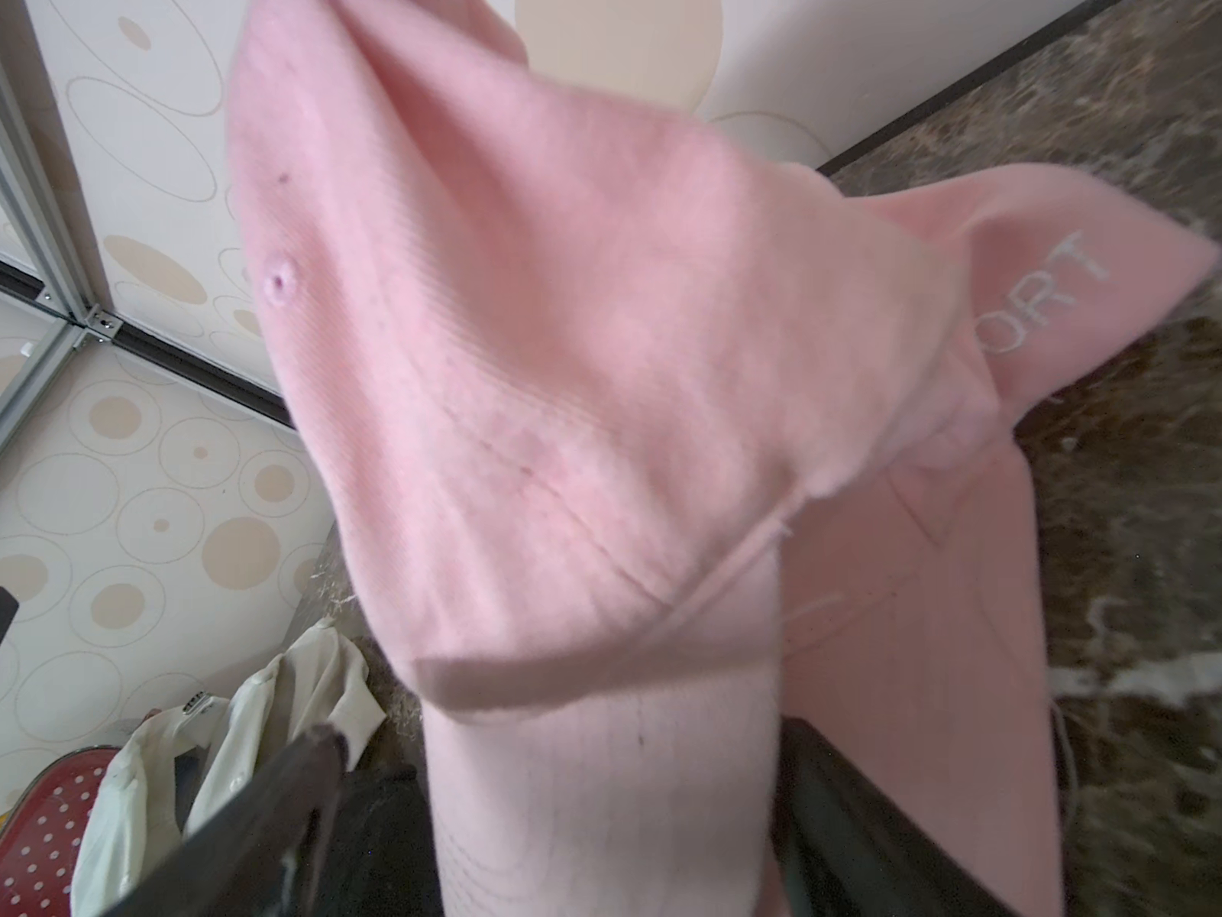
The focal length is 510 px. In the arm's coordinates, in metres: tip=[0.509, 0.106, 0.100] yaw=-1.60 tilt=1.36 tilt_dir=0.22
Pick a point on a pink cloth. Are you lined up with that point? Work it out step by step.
Pink cloth: at (606, 341)
Where the gripper would land if lowered vertically: (558, 748)
Offset right in the picture ≈ 0.052 m
Offset up in the picture ≈ 0.028 m
Picture right, in the arm's axes = (cos(yaw), sin(yaw)) = (cos(-1.60), sin(-1.60)) = (-0.029, -1.000)
Picture up, in the arm's axes = (-sin(yaw), cos(yaw)) = (1.000, -0.029)
Move = offset right · picture right + offset up · picture up = 0.052 · (-0.029, -1.000) + 0.028 · (1.000, -0.029) = (0.026, -0.053) m
New position = tip + move = (0.509, 0.106) + (0.026, -0.053) = (0.535, 0.053) m
Length of the move = √(0.026² + (-0.053)²) = 0.059 m
Lined up (within 0.02 m)? 0.059 ≥ 0.02, so no
